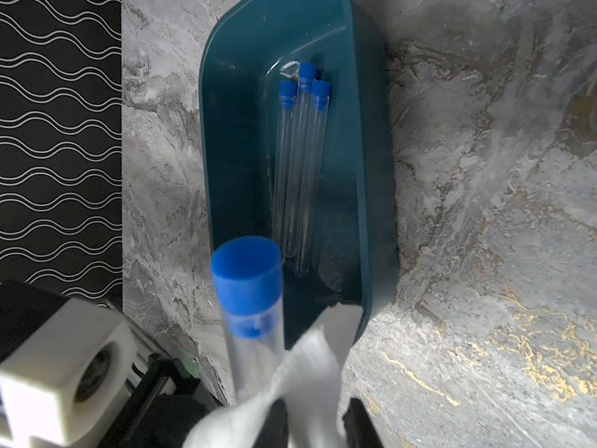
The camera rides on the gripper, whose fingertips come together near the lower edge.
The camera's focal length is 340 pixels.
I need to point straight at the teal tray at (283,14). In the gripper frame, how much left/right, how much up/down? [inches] The gripper should go 1 in to the left and 4 in up.
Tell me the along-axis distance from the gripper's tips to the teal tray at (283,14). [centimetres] Something like 24 cm.
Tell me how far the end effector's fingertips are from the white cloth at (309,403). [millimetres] It measures 13 mm.
